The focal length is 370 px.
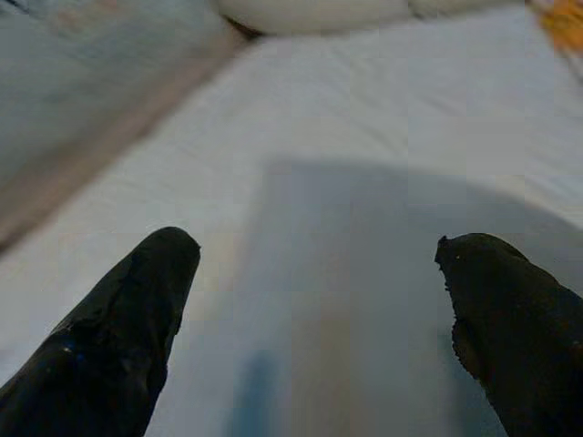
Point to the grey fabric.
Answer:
[346, 299]

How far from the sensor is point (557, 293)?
6.8cm

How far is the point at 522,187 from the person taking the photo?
426 millimetres

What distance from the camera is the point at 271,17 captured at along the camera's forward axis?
0.985m

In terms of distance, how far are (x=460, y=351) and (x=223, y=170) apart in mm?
504

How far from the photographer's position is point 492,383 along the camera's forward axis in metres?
0.077

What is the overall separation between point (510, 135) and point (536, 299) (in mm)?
520

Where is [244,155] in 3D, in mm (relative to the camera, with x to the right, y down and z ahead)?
(-66, -100, 590)

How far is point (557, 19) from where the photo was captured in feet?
2.428

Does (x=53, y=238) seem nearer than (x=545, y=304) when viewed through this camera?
No

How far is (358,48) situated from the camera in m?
0.851

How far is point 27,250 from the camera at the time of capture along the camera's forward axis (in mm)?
505

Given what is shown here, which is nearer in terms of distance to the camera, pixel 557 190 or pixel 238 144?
pixel 557 190

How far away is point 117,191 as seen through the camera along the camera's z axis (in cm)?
57.7

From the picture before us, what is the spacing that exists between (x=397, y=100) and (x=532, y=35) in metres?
0.350

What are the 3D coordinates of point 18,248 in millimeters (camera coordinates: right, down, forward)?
(-361, 38, 515)

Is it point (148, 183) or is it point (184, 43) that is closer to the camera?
point (148, 183)
